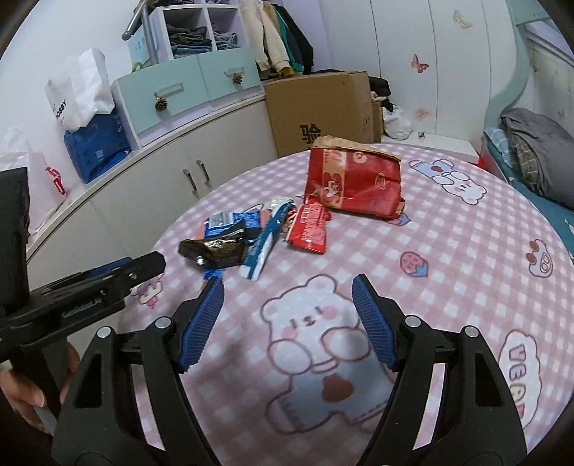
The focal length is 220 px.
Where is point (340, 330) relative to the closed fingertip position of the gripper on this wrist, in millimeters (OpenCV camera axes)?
(36, 43, 14)

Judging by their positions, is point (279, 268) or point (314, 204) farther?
point (314, 204)

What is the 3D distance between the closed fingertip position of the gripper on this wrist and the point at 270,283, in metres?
0.066

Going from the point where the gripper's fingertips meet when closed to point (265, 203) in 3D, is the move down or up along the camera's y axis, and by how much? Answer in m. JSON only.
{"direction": "up", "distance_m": 0.059}

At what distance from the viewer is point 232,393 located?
115 mm

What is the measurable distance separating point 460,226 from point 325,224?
156 mm

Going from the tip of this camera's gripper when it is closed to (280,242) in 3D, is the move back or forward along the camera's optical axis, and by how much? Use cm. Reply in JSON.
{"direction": "forward", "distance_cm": 10.1}

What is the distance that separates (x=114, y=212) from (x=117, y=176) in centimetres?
10.9

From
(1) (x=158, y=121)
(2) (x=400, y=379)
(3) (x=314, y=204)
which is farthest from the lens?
(1) (x=158, y=121)

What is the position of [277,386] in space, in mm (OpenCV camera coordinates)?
(-7, 111, 117)

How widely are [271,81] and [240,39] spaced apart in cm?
32.6

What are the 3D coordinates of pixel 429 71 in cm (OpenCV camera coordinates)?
(91.1, -96.6, 96.0)

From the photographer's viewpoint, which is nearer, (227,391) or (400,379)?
(400,379)

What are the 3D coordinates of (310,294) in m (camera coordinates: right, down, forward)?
(0.018, 0.060, 0.174)

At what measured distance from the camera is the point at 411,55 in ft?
3.134

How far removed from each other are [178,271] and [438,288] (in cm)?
25.8

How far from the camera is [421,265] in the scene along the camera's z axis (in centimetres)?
16.8

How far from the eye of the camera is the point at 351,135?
2.928ft

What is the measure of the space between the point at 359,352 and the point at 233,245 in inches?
5.78

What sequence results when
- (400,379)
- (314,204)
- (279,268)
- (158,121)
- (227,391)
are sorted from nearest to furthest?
1. (400,379)
2. (227,391)
3. (279,268)
4. (314,204)
5. (158,121)

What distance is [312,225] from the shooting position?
0.709 ft

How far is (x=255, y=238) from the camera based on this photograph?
0.219m

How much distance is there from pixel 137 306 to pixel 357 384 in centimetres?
22.2

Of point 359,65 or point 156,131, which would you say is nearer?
point 156,131

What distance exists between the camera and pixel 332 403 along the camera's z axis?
0.102 meters

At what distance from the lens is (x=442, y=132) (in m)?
1.173

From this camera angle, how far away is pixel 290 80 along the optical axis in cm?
84.4
